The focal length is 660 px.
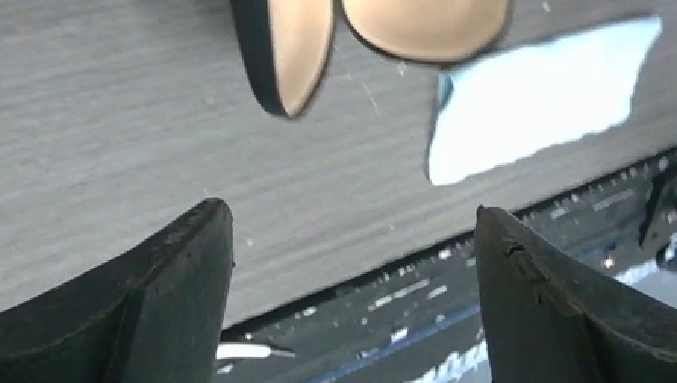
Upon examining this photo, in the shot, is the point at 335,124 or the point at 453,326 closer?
the point at 335,124

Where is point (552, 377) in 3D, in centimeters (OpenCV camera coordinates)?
(2.9, 2.5, 8.9)

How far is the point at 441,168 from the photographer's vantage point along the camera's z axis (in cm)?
31.7

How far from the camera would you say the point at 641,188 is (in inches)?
17.35

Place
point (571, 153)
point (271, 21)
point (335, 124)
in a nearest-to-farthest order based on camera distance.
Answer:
point (271, 21) < point (335, 124) < point (571, 153)

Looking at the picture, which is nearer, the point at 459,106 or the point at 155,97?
the point at 155,97

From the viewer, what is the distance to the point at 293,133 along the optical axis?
0.855ft

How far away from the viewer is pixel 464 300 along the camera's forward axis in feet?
1.33

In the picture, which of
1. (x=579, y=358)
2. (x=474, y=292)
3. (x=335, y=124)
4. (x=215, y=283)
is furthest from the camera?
(x=474, y=292)

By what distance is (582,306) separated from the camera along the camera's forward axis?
8.4cm

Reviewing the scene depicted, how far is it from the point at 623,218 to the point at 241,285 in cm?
28.6

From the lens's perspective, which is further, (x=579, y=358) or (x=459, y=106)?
(x=459, y=106)

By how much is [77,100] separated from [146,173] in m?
0.04

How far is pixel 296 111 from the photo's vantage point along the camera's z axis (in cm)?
19.6

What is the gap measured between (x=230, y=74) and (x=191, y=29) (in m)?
0.02

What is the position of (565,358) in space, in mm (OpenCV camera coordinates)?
(28, 21, 82)

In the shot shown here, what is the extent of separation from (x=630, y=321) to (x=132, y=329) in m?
0.06

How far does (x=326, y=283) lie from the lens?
0.33 meters

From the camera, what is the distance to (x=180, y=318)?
0.355 ft

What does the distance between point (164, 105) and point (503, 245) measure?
14.7 cm

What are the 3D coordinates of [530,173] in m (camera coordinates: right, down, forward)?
(0.107, -0.010, 0.361)

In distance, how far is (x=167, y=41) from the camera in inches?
8.33

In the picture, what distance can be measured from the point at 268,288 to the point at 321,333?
5.5 cm
